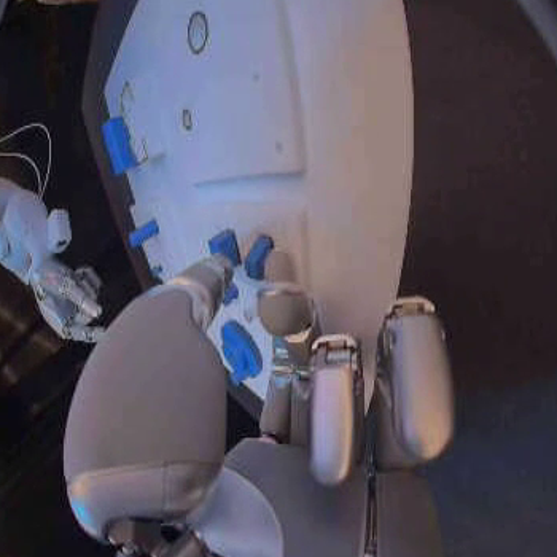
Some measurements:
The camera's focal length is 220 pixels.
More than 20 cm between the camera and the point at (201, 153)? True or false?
False
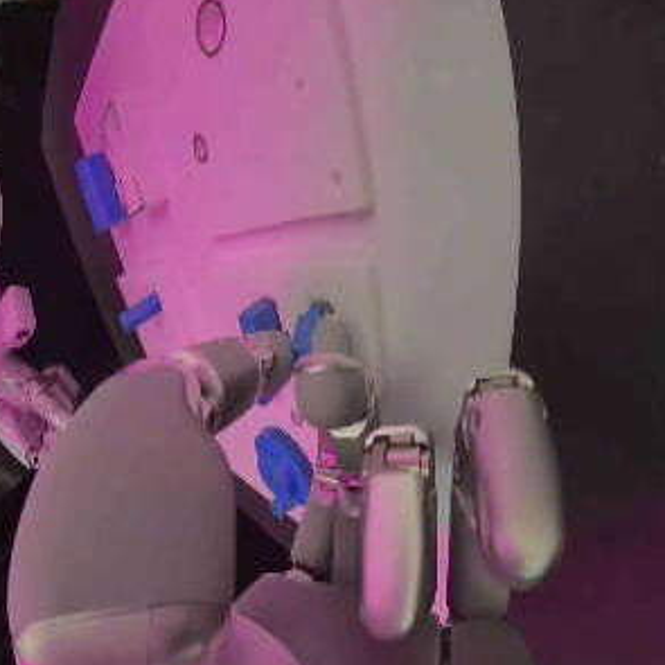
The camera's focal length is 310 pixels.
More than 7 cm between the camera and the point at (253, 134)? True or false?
True
